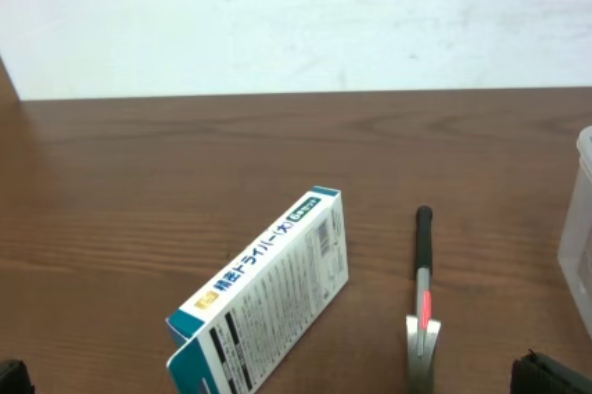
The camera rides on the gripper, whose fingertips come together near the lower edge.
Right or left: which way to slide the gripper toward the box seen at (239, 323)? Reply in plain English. The lateral correction needed for the box seen at (239, 323) is to the left.
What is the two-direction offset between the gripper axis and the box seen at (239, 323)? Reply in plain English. Aligning the claw with the box seen at (239, 323) in the gripper frame takes 0.024 m to the left and 0.077 m down.
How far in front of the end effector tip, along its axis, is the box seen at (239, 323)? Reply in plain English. Counting only the direction the gripper points, the box seen at (239, 323) is ahead of the jaw tips by 0.112 m.
